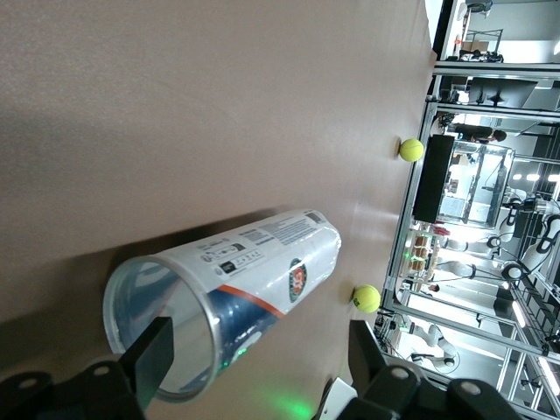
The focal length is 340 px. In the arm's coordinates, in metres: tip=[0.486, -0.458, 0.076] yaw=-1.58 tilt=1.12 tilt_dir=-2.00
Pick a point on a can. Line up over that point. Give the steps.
Can: at (224, 286)
Where the gripper would land: (232, 329)
Offset right in the image ≈ 0.010 m (as if seen from straight overhead; perspective puts the point's pixel left of the landing spot)
Offset up in the image ≈ 0.017 m
Image right, in the arm's axes = (cos(yaw), sin(yaw)) = (cos(-1.58), sin(-1.58)) = (-0.009, -1.000)
Image up, in the arm's axes = (-sin(yaw), cos(yaw)) = (1.000, -0.009)
Move = offset right × image right + offset up × image up = 0.010 × (-0.009, -1.000) + 0.017 × (1.000, -0.009) = (0.017, -0.010) m
New position = tip + move = (0.486, -0.458) + (0.017, -0.010) = (0.503, -0.468) m
Distance to move = √(0.017² + (-0.010)²) = 0.01972 m
Lined up already (within 0.02 m)? 0.01972 < 0.02, so yes
